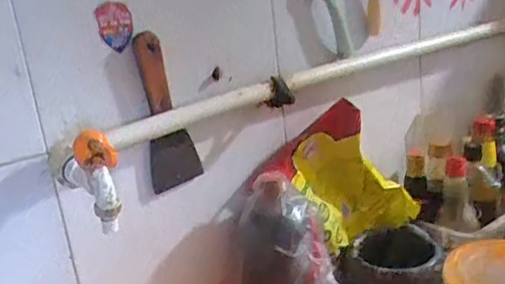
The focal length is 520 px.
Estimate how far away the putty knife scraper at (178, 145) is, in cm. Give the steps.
Endpoints: (133, 37), (181, 184)
True size ≈ 18.3 cm
Size in pixels = √((181 - 133)² + (184 - 37)²) = 155 px
Distance from the camera = focal length × true size / size in pixels = 520 × 18.3 / 155 = 61.4 cm
